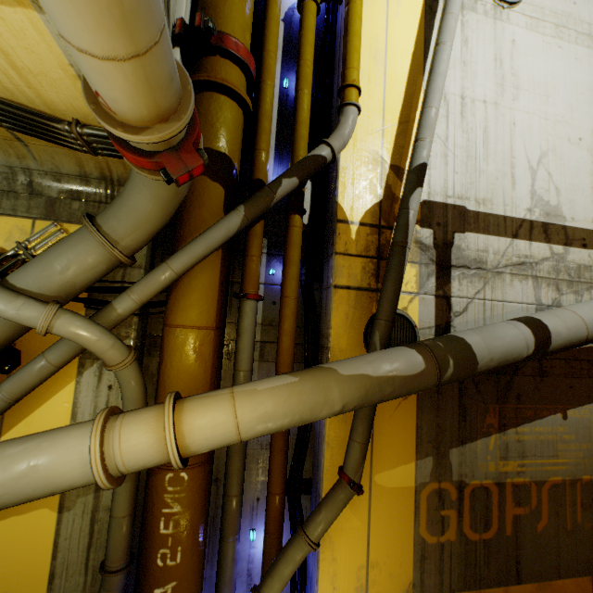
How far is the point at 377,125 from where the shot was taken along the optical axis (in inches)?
176

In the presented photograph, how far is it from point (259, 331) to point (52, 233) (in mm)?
2722

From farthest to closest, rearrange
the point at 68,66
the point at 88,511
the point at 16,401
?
the point at 88,511
the point at 16,401
the point at 68,66

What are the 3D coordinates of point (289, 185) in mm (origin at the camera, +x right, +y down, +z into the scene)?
(-86, -1378, 3689)

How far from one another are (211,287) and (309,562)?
12.9 feet

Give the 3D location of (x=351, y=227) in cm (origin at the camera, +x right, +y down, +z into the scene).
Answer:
(79, -98, 423)

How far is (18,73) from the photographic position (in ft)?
7.27

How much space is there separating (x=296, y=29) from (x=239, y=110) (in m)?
2.20

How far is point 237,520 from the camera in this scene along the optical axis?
3.64m

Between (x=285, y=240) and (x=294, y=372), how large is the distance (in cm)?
196

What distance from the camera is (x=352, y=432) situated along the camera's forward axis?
3.62 metres

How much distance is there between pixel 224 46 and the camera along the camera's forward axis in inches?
146

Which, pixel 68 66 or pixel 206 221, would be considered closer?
pixel 68 66

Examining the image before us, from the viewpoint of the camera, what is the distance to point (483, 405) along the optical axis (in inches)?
173

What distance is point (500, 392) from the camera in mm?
4473

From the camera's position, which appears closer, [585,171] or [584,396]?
[584,396]

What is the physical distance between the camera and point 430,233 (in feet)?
14.7

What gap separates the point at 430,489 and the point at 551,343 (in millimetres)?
2512

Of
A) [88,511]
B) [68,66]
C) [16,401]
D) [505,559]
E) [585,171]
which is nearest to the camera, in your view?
[68,66]

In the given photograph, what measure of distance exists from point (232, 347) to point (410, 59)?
5.25 meters

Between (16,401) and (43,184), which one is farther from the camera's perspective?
(43,184)

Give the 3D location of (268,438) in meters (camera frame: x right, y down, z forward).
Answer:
(-0.40, 2.00, 4.17)

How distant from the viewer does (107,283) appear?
11.6 feet
